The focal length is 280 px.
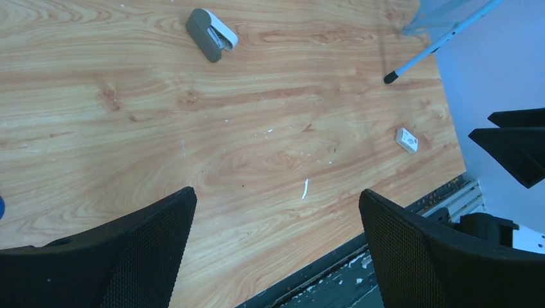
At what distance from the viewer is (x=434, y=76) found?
73.0 centimetres

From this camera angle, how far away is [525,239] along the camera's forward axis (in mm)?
457

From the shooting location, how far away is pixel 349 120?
0.52m

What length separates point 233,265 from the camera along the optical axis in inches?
14.10

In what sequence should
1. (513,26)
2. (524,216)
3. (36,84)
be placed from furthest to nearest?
1. (524,216)
2. (513,26)
3. (36,84)

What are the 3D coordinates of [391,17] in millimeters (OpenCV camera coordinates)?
(273, -335, 657)

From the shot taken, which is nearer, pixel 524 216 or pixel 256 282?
pixel 256 282

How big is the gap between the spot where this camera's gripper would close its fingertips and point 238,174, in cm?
23.8

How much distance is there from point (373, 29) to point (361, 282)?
0.52 meters

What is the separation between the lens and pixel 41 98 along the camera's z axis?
0.28 meters

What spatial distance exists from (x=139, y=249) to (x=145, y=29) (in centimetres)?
33.6

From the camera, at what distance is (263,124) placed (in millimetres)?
414

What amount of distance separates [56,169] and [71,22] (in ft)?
0.53

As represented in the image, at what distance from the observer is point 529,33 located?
61.5cm

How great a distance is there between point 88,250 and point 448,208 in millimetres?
765

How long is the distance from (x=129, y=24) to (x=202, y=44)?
87mm

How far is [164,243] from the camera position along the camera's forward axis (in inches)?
4.27

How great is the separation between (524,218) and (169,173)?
34.09 inches

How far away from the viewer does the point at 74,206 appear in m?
0.28

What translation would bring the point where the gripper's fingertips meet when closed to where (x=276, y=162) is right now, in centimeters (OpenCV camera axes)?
(0.0, -1.1, 26.8)

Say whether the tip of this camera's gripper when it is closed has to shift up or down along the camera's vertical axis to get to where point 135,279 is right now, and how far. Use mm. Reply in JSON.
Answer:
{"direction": "down", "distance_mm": 20}

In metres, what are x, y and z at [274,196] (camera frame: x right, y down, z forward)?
(-0.004, 0.058, 0.407)

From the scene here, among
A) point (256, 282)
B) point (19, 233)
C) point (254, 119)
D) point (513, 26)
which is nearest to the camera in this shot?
point (19, 233)

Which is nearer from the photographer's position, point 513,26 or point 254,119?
point 254,119

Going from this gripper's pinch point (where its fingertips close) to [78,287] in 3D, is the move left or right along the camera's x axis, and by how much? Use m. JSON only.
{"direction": "left", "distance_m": 0.045}

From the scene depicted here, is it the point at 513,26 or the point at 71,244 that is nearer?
the point at 71,244

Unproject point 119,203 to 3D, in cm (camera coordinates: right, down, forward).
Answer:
(-17.2, 5.0, 29.9)
